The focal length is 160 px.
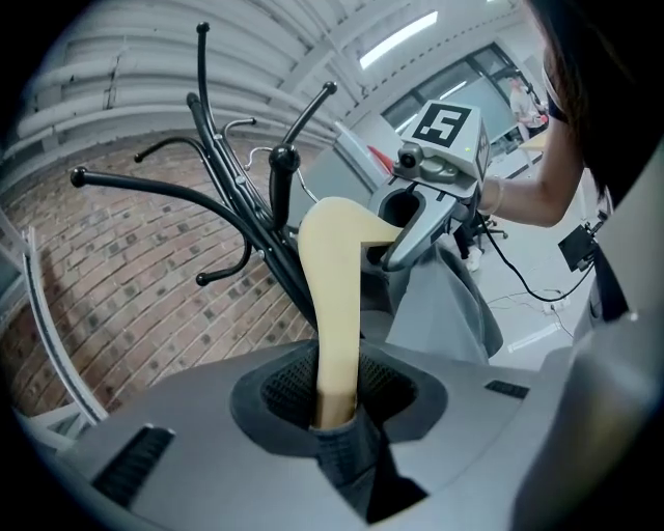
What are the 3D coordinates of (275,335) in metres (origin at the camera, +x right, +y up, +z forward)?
(-0.246, -0.307, 0.607)

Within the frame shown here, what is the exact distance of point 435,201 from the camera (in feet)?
0.45

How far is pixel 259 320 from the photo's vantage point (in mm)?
588

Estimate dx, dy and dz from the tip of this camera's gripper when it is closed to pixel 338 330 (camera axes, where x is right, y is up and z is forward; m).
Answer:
(-0.005, 0.012, -0.018)

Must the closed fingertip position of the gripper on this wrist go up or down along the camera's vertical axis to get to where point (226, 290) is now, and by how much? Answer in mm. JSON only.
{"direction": "down", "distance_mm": 56}

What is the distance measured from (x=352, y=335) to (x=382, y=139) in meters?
3.67

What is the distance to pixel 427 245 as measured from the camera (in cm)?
14.3

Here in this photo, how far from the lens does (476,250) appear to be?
1311 millimetres

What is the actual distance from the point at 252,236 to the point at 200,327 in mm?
500

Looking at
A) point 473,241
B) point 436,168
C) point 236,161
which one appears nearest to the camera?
point 436,168

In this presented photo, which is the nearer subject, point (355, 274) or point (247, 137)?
point (355, 274)

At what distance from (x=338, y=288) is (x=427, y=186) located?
5.95 inches

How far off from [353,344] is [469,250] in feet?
6.40

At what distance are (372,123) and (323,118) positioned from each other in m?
1.51

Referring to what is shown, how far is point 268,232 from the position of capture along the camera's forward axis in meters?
0.18

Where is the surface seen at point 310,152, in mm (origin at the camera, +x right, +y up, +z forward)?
(-311, 1501, 1858)

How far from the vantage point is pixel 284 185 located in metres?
0.11

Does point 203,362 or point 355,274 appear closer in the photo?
point 355,274

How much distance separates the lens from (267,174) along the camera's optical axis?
40.30 inches

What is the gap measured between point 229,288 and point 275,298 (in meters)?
0.21

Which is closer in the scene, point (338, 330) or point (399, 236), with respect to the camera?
point (338, 330)

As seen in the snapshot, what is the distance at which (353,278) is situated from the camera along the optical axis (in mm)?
100

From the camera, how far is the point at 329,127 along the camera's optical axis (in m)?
1.92

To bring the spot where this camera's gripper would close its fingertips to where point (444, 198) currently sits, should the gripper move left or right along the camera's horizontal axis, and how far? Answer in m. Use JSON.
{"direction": "right", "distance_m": 0.105}

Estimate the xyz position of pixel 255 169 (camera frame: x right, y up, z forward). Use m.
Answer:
(-0.561, 0.677, 0.962)

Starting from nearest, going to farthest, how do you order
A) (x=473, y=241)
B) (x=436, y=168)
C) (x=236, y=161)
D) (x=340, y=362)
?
(x=340, y=362) < (x=436, y=168) < (x=236, y=161) < (x=473, y=241)

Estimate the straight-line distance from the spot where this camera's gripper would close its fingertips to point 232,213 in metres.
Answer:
0.18
